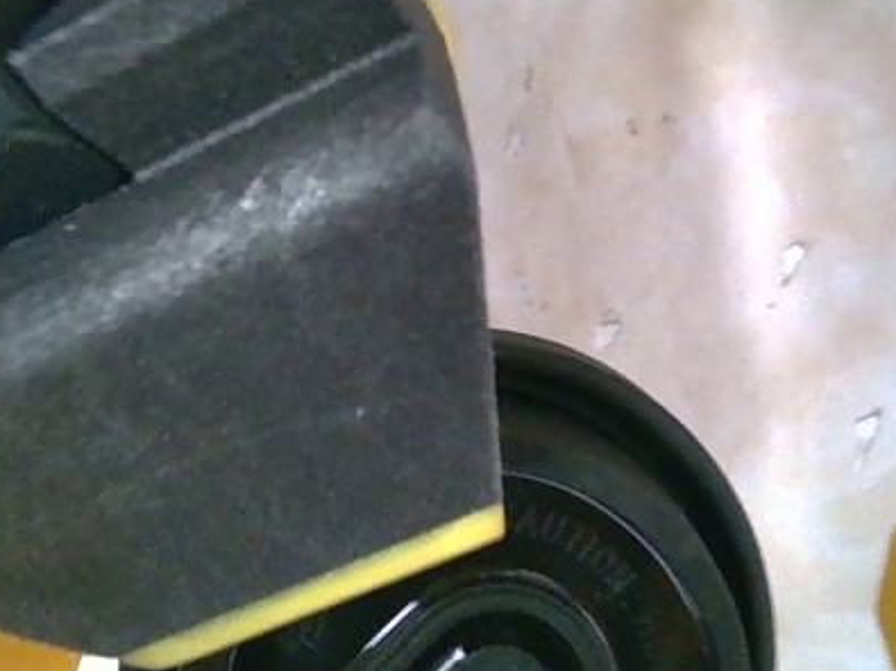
Suppose the image is cut down the middle and the two halves trade places. Would the black block near (209, 248) then sit in the left-hand half? Format: JSON
=> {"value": "no"}
From the camera's view, does putting your hand on the left side of the black block near (209, 248) and pushing move the black block near (209, 248) toward the black lid near (586, 610)? Format: JSON
=> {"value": "yes"}
To tow the black lid near (586, 610) further from the centre of the photo, which side of it should the rope be tied to, left or right? Format: JSON
=> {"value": "right"}
If this photo were turned upside down, which would then appear higher in it: the black block near (209, 248) or the black lid near (586, 610)? Format: JSON
=> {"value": "the black lid"}
